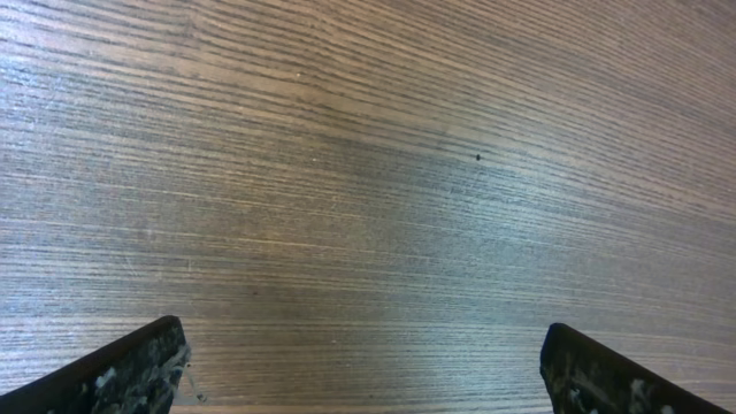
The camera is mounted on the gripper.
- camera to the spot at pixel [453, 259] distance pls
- Around 7.0 in
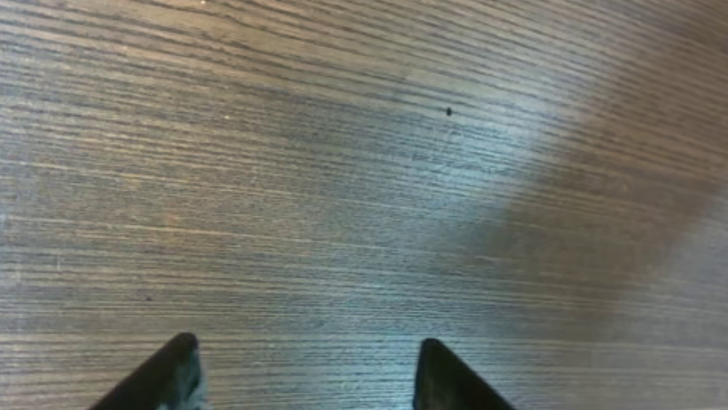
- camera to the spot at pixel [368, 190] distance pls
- Around 6.6 in
